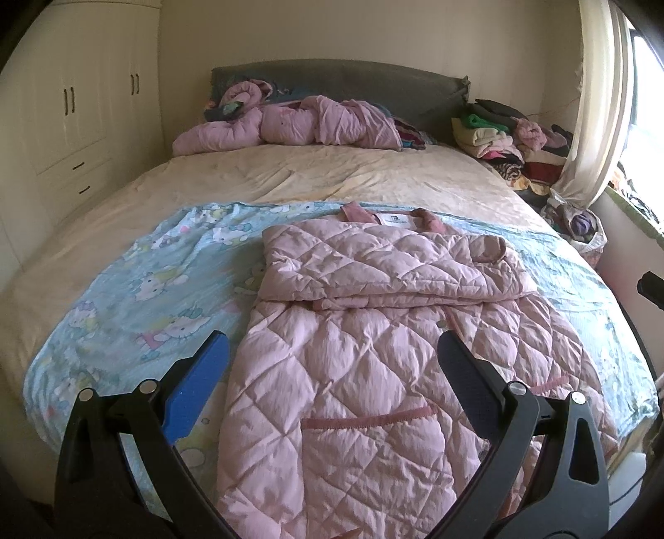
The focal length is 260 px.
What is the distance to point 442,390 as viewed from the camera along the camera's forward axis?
0.804 ft

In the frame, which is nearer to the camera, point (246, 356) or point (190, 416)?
point (190, 416)

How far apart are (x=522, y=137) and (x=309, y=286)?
189.1 centimetres

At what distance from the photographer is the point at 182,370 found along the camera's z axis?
74 millimetres

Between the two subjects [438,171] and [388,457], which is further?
[438,171]

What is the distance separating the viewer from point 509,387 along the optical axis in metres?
0.063

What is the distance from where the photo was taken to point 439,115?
1.677 meters

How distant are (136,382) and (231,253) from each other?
1.039ft

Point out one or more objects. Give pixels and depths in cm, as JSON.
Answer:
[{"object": "grey headboard", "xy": [340, 79], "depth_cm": 162.3}, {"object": "crumpled pink garment", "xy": [291, 125], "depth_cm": 126.2}, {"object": "light blue cartoon sheet", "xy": [145, 274], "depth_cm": 42.8}, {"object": "pink quilted jacket", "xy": [374, 332], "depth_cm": 31.7}]

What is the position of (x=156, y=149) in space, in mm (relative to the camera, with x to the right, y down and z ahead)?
(-1854, -1215, 2039)

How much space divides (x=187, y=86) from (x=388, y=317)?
107.18 inches

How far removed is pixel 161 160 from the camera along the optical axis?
2172 millimetres

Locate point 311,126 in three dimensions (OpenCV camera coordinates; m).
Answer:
(-0.112, -0.766, 1.272)

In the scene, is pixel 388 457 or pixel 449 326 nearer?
pixel 388 457

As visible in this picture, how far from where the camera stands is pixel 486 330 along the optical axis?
316mm

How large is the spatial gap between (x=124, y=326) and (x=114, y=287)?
0.131 metres

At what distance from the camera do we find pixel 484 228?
2.139ft

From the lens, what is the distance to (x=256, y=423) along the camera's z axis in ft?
0.687
